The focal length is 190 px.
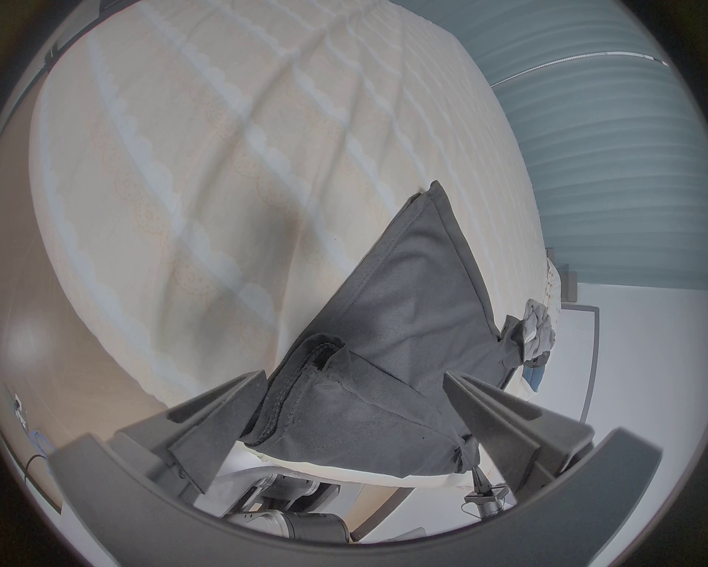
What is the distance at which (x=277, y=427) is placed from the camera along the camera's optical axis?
0.359ft

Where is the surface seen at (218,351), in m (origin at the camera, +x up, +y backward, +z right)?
(-0.045, -0.106, -0.088)

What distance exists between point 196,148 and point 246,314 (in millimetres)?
119

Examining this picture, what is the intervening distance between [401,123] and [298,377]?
281mm

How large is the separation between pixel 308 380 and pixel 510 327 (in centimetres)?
48.8

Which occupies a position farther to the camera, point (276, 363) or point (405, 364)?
point (405, 364)

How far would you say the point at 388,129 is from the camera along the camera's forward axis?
0.173 metres

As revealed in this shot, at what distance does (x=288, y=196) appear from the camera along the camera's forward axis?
127 mm

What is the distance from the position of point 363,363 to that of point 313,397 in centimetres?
5.0

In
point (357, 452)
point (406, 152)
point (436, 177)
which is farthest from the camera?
point (436, 177)

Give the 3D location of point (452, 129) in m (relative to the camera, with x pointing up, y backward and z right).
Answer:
(0.265, -0.250, 0.171)

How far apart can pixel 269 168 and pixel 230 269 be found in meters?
0.076

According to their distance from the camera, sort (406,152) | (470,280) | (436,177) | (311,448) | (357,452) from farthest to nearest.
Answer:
(470,280) > (436,177) > (406,152) > (357,452) > (311,448)

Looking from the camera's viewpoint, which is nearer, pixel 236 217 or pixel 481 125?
pixel 236 217

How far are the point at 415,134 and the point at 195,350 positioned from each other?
31.1 cm

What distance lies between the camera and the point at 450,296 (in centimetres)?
22.5

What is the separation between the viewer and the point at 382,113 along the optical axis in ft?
0.551

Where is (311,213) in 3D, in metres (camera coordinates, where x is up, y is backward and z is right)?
(0.052, -0.136, -0.031)

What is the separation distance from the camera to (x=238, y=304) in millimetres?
113

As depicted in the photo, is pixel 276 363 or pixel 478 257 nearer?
pixel 276 363

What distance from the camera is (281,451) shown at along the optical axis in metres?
0.118

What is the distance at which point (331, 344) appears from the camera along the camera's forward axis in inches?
5.36

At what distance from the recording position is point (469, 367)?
0.274 meters
